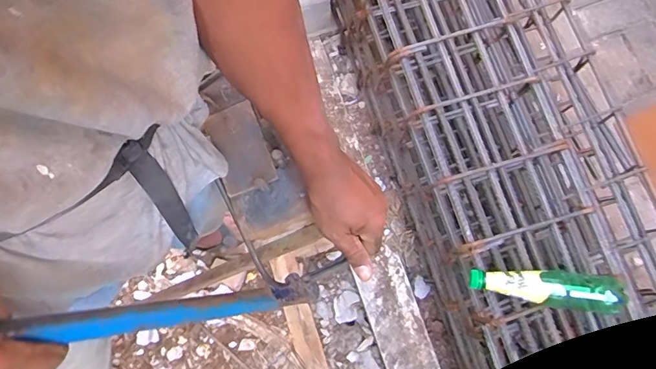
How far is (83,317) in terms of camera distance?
329mm

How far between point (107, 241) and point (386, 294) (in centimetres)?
87.1

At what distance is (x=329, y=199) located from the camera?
42.8 cm

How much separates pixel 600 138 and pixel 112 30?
1.11m

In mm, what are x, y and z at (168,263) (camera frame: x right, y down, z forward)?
(-420, 207, 1185)

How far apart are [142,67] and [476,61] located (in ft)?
2.80

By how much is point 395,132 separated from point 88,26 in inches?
31.43

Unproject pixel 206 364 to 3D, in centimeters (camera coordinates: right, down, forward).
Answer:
(-30.9, 45.7, 114.0)

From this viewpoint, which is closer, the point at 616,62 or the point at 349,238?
the point at 349,238

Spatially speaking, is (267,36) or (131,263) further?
(131,263)

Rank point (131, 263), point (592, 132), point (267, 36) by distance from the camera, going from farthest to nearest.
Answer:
point (592, 132)
point (131, 263)
point (267, 36)

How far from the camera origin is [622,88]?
1.38m

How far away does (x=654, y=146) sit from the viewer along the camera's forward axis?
1.27m

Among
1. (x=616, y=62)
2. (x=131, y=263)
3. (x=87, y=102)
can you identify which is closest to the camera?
(x=87, y=102)

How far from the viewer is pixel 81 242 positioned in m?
0.35

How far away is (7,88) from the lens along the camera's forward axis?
187mm

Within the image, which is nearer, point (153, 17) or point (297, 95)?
point (153, 17)

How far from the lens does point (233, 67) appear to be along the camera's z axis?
1.058ft

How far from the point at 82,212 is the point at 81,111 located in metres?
0.15

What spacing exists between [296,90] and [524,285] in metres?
0.53

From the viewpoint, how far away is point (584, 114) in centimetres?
107.5

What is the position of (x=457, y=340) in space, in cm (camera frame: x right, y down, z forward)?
(29.4, 35.3, 101.9)

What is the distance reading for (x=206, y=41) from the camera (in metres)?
0.31
